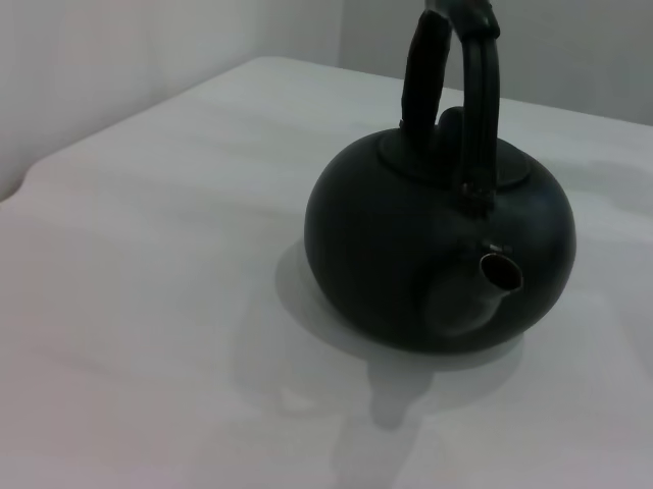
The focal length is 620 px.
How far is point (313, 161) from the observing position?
0.494m

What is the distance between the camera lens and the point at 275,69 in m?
0.704

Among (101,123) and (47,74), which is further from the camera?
(101,123)

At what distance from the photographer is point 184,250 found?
1.204 ft

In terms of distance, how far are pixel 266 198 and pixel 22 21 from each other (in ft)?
0.648

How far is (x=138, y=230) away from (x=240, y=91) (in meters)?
0.289

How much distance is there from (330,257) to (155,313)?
0.096 m

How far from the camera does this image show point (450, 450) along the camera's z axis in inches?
9.95

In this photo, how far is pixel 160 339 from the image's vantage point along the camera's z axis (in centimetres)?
29.8

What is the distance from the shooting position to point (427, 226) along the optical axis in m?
0.255

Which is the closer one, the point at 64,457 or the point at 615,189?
the point at 64,457

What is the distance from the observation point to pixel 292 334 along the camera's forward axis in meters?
0.308

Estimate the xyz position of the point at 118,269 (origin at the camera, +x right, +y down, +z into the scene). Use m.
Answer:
(-0.111, 0.012, 0.346)

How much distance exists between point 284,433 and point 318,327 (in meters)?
0.071

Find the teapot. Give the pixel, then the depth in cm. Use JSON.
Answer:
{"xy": [409, 264], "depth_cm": 25.8}

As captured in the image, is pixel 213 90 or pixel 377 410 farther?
pixel 213 90

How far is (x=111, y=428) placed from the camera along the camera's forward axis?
0.821 ft

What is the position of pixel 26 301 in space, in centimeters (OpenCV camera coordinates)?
(-14.8, 2.7, 31.6)
